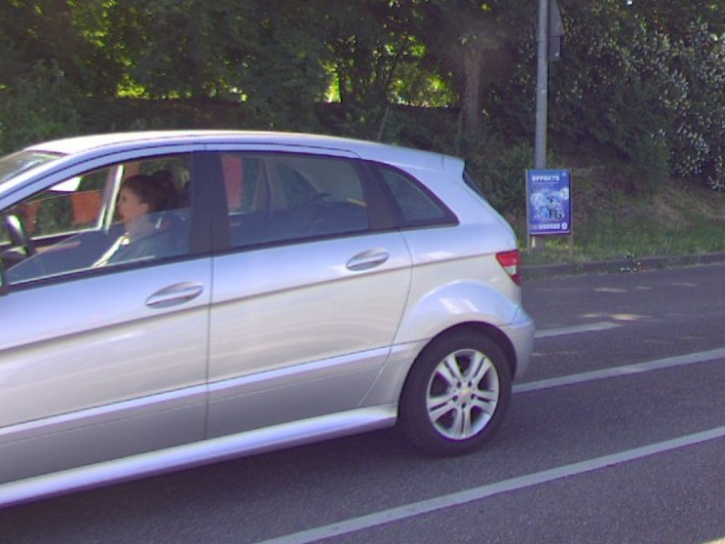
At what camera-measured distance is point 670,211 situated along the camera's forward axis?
1737 cm

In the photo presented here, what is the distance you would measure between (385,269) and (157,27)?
35.1 feet

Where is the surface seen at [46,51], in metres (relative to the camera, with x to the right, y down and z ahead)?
(-4.88, -3.39, 16.29)

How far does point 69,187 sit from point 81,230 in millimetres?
1419

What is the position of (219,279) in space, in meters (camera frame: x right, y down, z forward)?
(-0.59, 0.02, 4.41)

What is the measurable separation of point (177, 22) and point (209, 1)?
2.38 meters

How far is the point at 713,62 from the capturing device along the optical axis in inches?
789

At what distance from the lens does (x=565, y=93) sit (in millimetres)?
18500

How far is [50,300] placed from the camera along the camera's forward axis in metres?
4.11

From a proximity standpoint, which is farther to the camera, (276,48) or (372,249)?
(276,48)

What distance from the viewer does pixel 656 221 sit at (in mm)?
16626

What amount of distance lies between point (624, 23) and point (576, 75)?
388 centimetres

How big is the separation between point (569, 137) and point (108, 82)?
8.56 meters

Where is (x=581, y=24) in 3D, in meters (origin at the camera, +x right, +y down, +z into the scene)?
(4.43, -4.84, 19.04)

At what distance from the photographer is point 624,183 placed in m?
17.9

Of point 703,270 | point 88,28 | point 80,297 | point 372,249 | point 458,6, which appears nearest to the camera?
point 80,297

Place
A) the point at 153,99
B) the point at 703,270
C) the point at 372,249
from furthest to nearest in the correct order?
1. the point at 153,99
2. the point at 703,270
3. the point at 372,249

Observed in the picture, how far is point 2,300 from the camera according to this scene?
13.3ft

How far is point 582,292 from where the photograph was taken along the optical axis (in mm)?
10567

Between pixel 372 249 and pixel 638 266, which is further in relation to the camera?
pixel 638 266

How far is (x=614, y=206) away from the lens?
1686 cm

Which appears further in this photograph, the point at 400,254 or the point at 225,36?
the point at 225,36

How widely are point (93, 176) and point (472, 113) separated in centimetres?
1275
